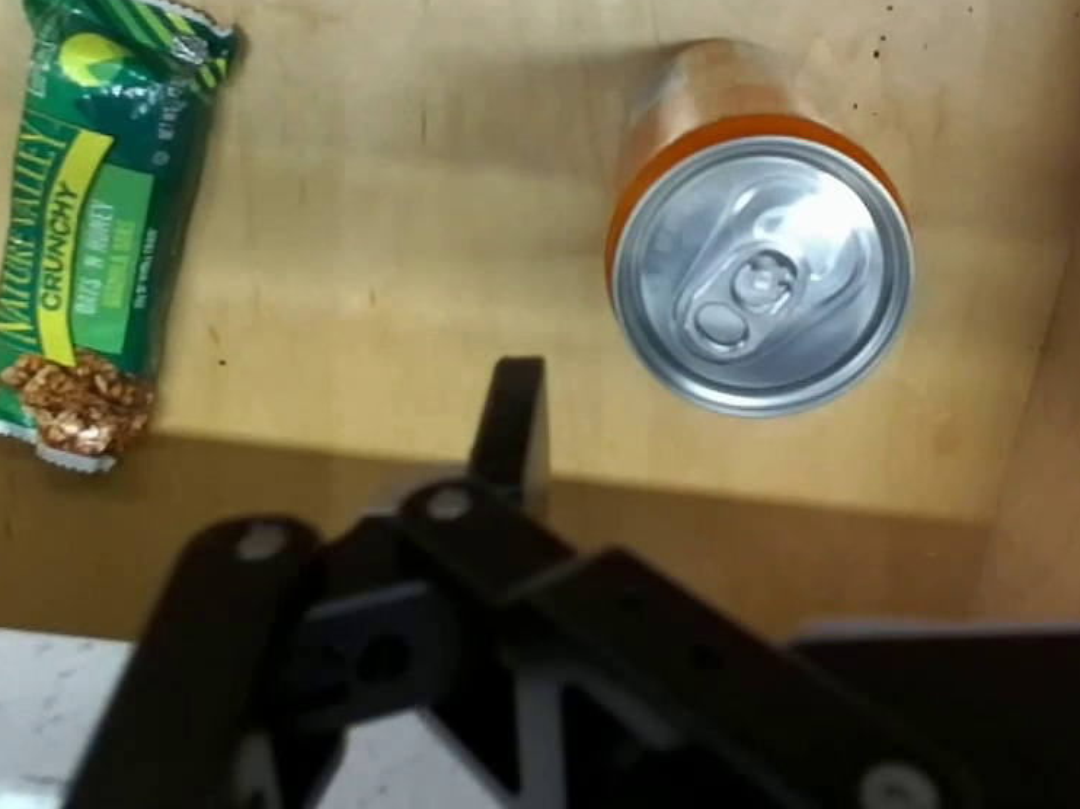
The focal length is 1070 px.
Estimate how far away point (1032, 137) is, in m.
0.289
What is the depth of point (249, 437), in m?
0.320
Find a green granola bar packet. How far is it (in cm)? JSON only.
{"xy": [130, 61], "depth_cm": 26.4}
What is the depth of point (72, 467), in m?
0.296
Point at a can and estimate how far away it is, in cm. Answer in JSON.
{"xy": [757, 239], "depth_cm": 18.9}
